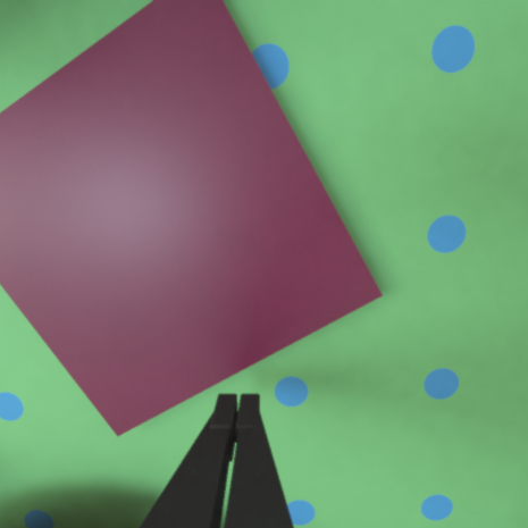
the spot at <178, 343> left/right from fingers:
left 19 mm
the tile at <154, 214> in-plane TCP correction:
left 23 mm, then up 53 mm
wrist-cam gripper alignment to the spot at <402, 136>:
right 45 mm, then up 74 mm
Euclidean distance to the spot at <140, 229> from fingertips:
57 mm
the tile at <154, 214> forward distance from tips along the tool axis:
11 mm
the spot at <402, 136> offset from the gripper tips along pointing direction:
15 mm
